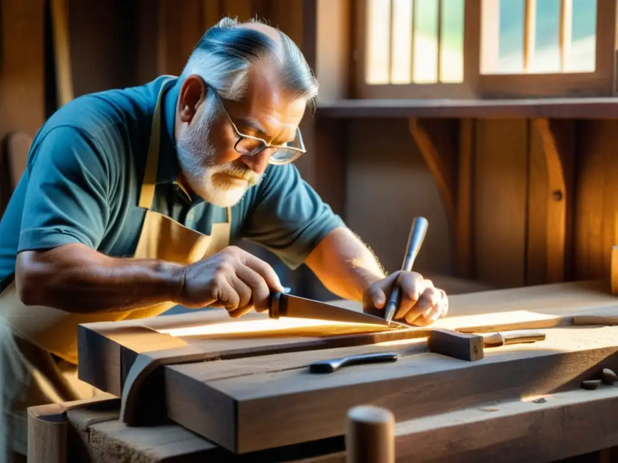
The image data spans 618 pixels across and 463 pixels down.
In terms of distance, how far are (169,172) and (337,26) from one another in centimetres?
145

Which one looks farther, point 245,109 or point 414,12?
point 414,12

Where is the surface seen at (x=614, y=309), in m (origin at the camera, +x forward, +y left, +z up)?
(2.34, -0.82, -0.21)

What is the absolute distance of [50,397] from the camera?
2.41 metres

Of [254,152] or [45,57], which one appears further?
[45,57]

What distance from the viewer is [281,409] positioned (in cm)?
147

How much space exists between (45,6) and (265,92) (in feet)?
8.98

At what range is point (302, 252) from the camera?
9.30ft

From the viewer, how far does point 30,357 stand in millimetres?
2416

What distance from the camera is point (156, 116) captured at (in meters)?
2.51

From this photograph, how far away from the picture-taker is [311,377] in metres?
1.59

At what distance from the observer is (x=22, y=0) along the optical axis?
4.50m

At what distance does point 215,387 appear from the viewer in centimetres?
149

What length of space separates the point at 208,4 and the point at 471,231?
191cm

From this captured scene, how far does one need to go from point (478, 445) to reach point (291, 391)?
0.38 metres

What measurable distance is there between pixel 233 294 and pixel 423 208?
1.68 metres

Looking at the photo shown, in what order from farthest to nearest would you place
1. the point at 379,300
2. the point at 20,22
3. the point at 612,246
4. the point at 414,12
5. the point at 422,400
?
the point at 20,22
the point at 414,12
the point at 612,246
the point at 379,300
the point at 422,400

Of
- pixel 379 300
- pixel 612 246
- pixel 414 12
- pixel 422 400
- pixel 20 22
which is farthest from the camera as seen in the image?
pixel 20 22

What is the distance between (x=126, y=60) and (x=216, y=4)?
861 mm

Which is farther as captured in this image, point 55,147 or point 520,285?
point 520,285

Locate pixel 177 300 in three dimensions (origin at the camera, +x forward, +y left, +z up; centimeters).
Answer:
(205, 31, -16)

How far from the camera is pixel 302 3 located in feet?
12.5

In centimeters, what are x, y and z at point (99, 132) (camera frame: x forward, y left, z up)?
(235, 56, 26)
